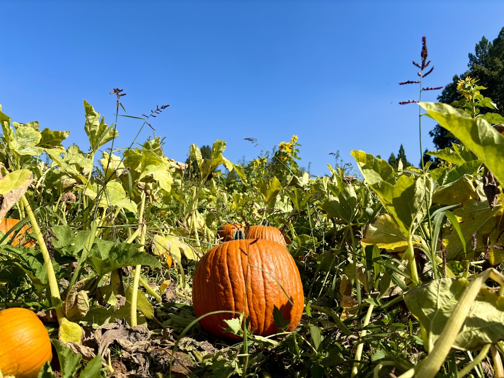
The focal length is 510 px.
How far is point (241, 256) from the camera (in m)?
1.490
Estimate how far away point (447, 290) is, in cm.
91.9
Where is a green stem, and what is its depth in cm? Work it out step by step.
Pixel: (138, 267)
Edges: (132, 325), (143, 191)
Apparent size = sqrt((143 - 132)^2 + (325 - 191)^2) = 134 px
True size: about 38.4 cm
Depth = focal length * true size / apparent size = 510 * 38.4 / 134 = 146.1 cm
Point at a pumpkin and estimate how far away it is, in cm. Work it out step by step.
Pixel: (258, 280)
Edges: (192, 286), (302, 287)
Apparent size = sqrt((302 - 192)^2 + (287 - 286)^2) = 110 px
True size: about 31.7 cm
Depth = focal length * true size / apparent size = 510 * 31.7 / 110 = 147.0 cm
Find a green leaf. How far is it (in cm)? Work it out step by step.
Pixel: (397, 192)
Edges: (352, 151), (424, 215)
Apparent size = sqrt((424 - 352)^2 + (215 - 151)^2) = 96 px
True size: about 19.5 cm
Depth = focal length * true size / apparent size = 510 * 19.5 / 96 = 103.6 cm
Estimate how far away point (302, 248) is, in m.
2.011
